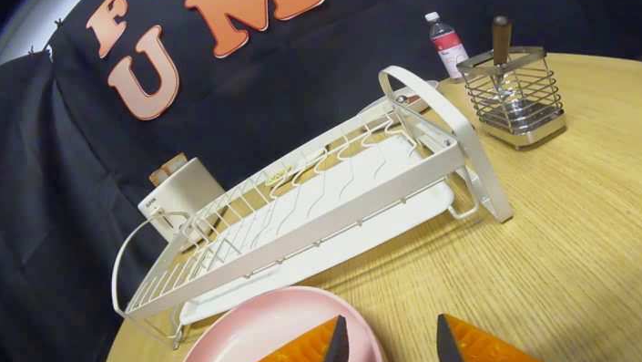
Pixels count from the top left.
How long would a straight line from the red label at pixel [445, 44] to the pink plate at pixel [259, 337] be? 24.5 in
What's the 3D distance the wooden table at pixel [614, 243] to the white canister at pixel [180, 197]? 25.7 in
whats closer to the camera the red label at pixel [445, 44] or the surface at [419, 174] The surface at [419, 174]
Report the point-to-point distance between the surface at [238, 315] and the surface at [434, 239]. 7.4 in
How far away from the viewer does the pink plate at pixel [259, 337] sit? 8.7 in
